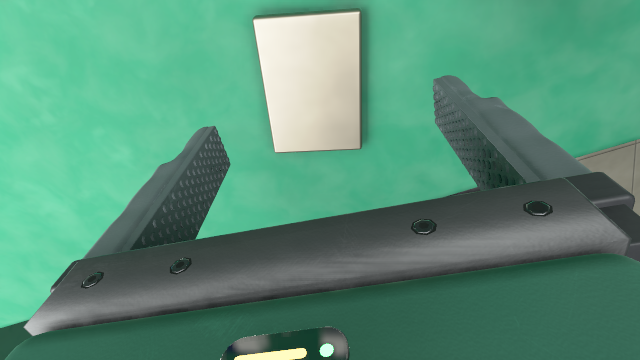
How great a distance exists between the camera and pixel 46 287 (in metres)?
0.525

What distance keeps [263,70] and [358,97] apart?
0.089 metres

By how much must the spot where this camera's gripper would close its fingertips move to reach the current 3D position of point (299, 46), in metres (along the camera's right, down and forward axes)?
(-0.020, -0.084, 0.118)

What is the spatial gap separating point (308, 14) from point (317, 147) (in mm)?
123

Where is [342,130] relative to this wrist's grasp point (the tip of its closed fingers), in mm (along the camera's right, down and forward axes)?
(19, -20, 163)

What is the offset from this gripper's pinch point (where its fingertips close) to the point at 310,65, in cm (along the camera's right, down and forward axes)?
(-1.1, -7.1, 12.7)

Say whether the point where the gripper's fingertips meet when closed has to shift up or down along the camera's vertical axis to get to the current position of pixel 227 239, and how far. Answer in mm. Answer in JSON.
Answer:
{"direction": "down", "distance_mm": 42}

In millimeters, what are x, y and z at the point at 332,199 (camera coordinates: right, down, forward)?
(14, 23, 412)

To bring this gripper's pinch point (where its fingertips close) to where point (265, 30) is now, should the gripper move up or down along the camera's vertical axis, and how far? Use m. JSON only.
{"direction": "up", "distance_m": 0.095}

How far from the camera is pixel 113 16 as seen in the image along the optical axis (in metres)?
0.304

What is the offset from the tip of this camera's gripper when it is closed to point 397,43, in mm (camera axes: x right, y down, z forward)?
(65, -90, 126)

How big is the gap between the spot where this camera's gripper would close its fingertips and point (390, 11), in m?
0.167

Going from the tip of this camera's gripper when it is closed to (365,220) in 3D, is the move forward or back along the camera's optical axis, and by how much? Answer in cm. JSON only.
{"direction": "back", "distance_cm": 11.0}

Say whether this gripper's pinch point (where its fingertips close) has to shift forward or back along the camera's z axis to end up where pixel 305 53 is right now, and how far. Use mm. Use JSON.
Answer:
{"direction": "forward", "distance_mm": 121}

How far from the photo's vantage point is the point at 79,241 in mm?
466

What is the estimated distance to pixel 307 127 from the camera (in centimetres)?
34.6

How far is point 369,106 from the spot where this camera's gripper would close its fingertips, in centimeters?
17.2

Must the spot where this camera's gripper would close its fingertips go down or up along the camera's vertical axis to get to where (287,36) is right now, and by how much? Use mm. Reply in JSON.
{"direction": "up", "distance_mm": 91}

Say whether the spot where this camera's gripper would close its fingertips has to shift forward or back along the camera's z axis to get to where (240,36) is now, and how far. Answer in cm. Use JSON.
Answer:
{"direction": "forward", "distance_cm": 12.7}

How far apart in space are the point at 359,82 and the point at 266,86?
84 mm
